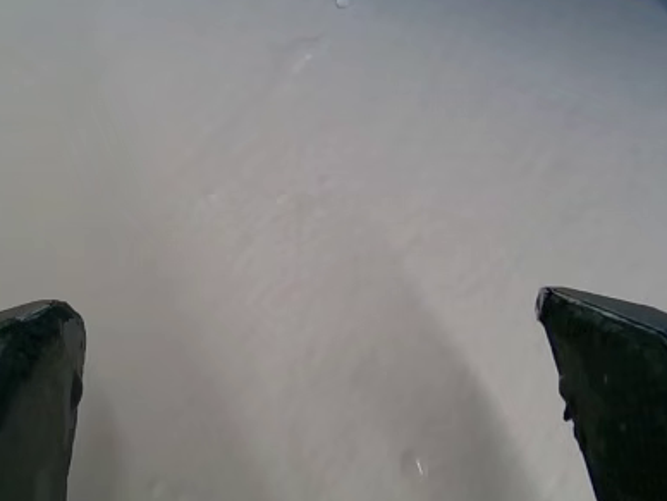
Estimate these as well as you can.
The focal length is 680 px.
What is the distance between the camera and the spot at (224,6)?
Options: 4.8 inches | 11.6 inches | 7.4 inches
7.4 inches
nearer the camera? the spot at (585,453) or the spot at (66,154)
Options: the spot at (66,154) | the spot at (585,453)
the spot at (585,453)
Kindly provide the distance between the spot at (66,154) and the spot at (387,281).
Options: 1.8 inches | 3.6 inches | 0.5 inches | 0.9 inches
3.6 inches
Please determine how far apart the spot at (618,178) and the spot at (265,298) are.
Options: 3.2 inches | 6.8 inches
3.2 inches
